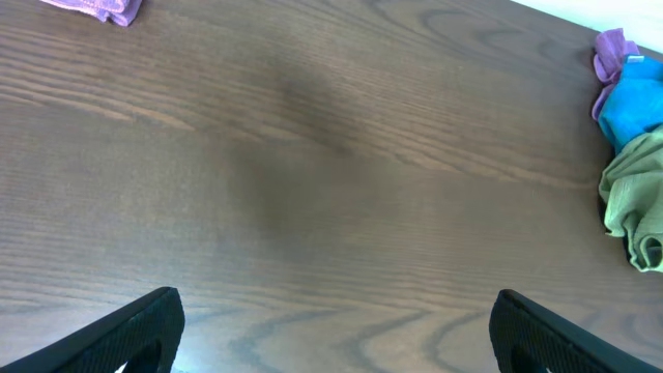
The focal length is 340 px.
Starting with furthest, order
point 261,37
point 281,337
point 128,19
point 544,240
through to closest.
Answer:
point 544,240
point 261,37
point 128,19
point 281,337

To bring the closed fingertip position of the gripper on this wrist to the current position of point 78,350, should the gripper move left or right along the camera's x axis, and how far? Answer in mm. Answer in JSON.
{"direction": "left", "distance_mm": 45}

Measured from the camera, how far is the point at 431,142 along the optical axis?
1.522ft

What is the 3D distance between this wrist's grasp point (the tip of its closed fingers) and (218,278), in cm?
27.2

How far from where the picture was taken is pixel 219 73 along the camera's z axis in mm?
392

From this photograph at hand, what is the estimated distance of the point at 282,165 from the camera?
0.387 m

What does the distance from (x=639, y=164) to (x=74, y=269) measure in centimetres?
73.0

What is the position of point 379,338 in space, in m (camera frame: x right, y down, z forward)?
(0.050, 0.167, 0.370)

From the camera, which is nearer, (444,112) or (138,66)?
(138,66)

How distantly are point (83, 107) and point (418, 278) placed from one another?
1.337 ft

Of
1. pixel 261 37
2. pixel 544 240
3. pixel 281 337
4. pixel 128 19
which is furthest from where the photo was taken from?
pixel 544 240

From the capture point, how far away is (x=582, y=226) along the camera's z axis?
51.5cm

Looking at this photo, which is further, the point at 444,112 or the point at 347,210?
the point at 444,112

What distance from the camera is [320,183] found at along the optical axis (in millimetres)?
396

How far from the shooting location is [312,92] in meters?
0.425

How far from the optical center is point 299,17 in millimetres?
451

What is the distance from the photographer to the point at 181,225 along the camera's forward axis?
1.107ft

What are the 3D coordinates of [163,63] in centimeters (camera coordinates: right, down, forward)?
(-19.2, -13.8, 37.4)

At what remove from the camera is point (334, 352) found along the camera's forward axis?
351 millimetres

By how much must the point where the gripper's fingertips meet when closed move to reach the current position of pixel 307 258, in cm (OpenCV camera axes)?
(-2.9, 4.4, 27.3)

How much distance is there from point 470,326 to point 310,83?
14.26 inches

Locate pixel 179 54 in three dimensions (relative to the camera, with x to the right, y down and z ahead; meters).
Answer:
(-0.178, -0.152, 0.383)

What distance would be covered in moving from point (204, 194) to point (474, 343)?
1.181 ft

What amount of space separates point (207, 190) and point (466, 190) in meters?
0.333

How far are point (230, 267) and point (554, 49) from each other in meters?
0.669

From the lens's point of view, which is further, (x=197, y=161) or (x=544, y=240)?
(x=544, y=240)

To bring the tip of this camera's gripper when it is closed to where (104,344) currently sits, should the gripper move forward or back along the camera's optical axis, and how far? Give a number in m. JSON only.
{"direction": "back", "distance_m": 0.030}
